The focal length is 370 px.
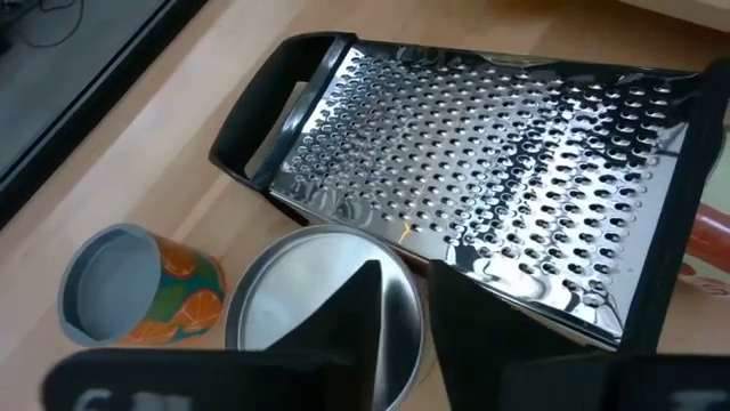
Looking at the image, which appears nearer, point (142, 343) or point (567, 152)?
point (567, 152)

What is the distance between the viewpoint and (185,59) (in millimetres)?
327

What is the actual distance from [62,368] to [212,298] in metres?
0.203

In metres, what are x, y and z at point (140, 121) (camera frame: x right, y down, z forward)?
(-0.194, -0.075, 0.312)

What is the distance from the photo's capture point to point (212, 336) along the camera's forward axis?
8.98 inches

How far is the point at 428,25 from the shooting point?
27.9cm

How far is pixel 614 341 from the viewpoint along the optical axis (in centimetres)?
11.8

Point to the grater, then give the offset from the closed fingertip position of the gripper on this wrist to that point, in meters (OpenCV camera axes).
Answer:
(491, 171), offset (0.041, -0.035, 0.046)

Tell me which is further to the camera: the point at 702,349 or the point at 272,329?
the point at 702,349

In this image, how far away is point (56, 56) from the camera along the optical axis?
1718 millimetres

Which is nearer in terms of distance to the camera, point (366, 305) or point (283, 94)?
point (366, 305)

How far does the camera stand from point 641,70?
152 mm

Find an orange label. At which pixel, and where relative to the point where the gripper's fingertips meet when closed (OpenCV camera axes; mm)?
(196, 309), offset (-109, 39, 102)

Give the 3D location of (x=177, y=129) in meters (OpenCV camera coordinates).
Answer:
(-0.156, -0.065, 0.299)

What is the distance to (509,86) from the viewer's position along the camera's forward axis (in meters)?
0.170

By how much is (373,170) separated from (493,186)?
0.181 feet

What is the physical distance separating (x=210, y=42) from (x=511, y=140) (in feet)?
0.951

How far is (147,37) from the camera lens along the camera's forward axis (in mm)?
324

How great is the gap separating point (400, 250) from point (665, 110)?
11.6cm
